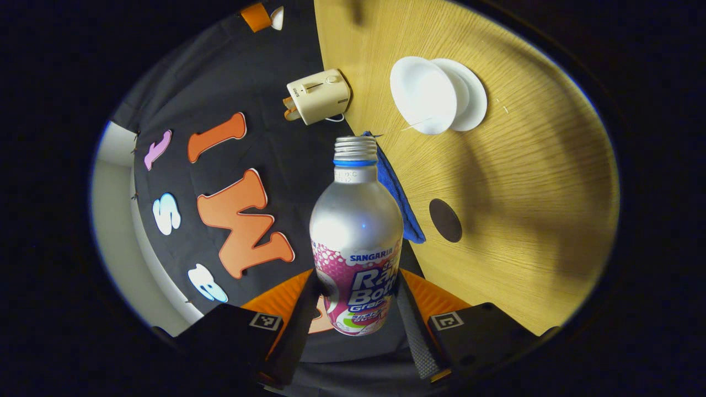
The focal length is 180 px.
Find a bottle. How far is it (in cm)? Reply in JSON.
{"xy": [356, 216], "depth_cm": 8.8}
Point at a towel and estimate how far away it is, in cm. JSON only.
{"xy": [412, 235], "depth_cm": 45.7}
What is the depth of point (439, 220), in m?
0.314
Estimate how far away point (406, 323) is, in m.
0.075
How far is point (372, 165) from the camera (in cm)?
9.4
